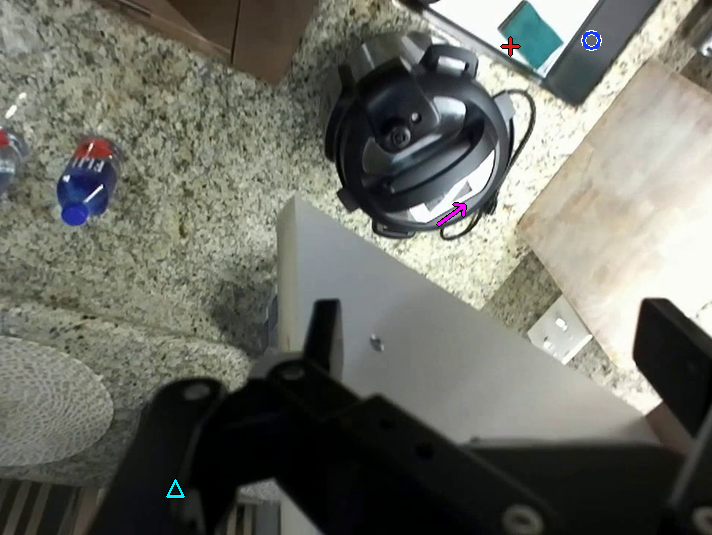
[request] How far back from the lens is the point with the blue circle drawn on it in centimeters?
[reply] 98.2
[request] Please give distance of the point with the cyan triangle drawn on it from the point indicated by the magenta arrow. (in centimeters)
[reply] 69.9
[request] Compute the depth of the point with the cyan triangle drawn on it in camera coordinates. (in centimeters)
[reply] 8.5
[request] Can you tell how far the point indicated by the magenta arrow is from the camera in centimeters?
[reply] 75.0
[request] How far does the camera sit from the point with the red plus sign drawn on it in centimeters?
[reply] 101.3
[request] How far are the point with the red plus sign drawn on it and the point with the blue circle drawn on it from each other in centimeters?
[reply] 14.8
